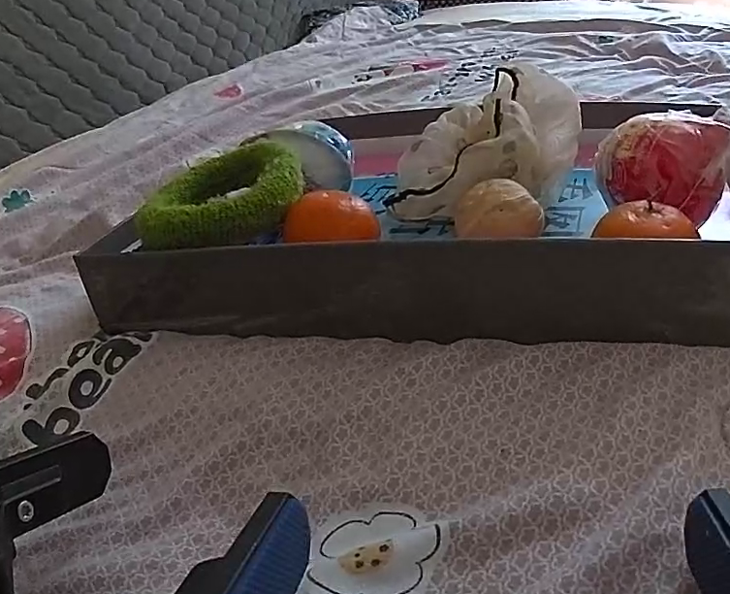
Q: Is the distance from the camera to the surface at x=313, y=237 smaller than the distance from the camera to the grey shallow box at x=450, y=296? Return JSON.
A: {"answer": false}
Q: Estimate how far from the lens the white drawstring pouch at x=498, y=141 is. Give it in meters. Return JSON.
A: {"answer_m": 0.240}
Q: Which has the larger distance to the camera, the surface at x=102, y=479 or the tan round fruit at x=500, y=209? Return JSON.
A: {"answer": "tan round fruit at x=500, y=209"}
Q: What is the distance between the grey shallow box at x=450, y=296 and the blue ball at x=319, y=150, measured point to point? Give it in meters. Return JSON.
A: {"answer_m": 0.131}
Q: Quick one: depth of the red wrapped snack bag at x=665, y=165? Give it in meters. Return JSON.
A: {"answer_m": 0.194}
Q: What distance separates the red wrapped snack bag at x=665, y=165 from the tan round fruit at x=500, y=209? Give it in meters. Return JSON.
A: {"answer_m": 0.064}
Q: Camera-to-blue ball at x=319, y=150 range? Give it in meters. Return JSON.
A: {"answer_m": 0.288}
